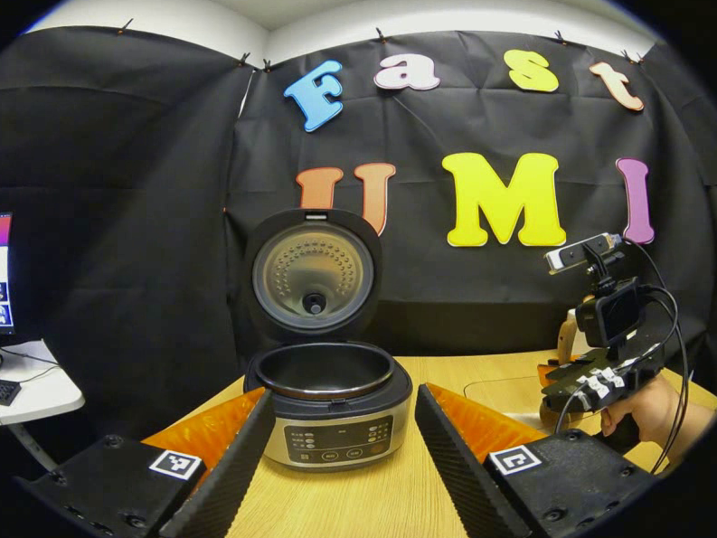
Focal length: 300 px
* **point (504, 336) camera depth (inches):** 26.9
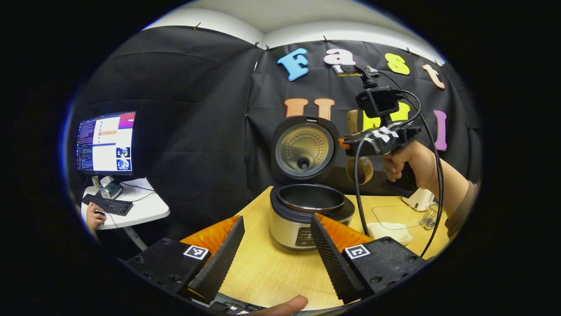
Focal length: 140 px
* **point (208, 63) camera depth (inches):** 23.8
